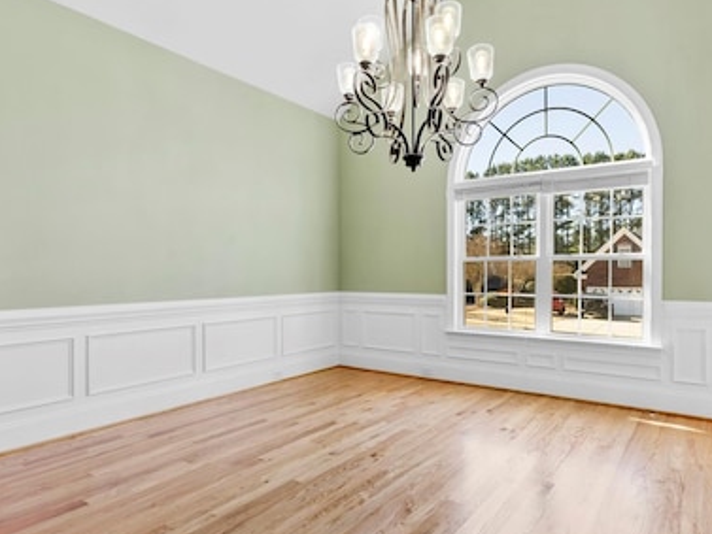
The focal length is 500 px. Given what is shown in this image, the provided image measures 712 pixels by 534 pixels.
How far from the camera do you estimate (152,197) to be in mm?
4098

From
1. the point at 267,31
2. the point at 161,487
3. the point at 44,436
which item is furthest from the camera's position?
the point at 267,31

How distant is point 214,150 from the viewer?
14.9ft

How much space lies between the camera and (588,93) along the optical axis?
421 cm

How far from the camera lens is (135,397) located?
3936 millimetres

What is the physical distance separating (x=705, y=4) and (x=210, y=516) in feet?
15.5

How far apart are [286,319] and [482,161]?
99.6 inches

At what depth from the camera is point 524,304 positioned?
181 inches

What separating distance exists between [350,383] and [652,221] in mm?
3025

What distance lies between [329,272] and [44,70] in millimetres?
3095

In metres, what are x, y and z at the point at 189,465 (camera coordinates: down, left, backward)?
(1.14, 0.93, -2.96)

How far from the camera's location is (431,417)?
145 inches

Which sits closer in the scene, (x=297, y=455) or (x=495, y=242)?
(x=297, y=455)

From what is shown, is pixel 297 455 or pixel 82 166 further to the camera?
pixel 82 166

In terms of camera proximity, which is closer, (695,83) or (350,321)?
(695,83)

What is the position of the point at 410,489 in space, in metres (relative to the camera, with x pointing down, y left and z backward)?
(1.13, -0.29, -2.51)

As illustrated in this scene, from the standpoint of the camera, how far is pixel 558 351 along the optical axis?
4230 millimetres

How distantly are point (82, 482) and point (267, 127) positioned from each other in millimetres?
3374

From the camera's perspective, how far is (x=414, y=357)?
513 cm

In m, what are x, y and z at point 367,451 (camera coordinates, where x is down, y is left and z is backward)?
(1.13, -0.08, -3.05)

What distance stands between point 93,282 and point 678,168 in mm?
4445

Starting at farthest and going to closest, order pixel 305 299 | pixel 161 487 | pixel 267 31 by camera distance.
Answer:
pixel 305 299, pixel 267 31, pixel 161 487

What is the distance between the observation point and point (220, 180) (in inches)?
181
